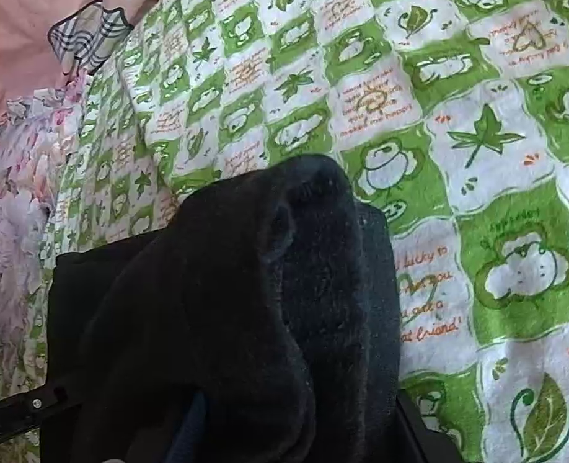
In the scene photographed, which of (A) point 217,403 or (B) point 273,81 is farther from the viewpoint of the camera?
(B) point 273,81

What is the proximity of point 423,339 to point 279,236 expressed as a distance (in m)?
0.06

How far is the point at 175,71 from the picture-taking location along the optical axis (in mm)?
313

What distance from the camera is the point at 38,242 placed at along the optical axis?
0.46 meters

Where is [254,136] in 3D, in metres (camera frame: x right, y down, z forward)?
(-0.017, -0.055, 0.214)

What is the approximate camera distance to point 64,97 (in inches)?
20.67

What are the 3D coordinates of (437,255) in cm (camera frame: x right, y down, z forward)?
(5.1, 0.7, 12.0)

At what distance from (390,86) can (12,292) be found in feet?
1.73

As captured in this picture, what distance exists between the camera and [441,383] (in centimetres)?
10.6

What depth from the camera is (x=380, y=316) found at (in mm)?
110

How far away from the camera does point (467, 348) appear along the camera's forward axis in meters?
0.10

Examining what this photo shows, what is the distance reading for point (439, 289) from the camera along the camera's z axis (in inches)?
4.58

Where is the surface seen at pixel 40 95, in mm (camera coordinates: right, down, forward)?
(-418, -256, 538)

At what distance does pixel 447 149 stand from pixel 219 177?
13.6 cm

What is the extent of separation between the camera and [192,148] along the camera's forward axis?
26.0cm

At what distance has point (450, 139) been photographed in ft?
0.43

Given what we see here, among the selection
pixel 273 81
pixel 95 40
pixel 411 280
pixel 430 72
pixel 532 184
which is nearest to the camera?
pixel 532 184

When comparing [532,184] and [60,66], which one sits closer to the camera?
[532,184]

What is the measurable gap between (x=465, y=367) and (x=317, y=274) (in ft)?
0.18

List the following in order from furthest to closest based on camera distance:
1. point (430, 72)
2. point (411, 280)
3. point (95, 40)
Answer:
point (95, 40)
point (430, 72)
point (411, 280)

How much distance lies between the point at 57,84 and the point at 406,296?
61.7cm

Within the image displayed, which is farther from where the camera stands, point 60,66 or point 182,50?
point 60,66

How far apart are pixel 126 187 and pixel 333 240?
26.7cm
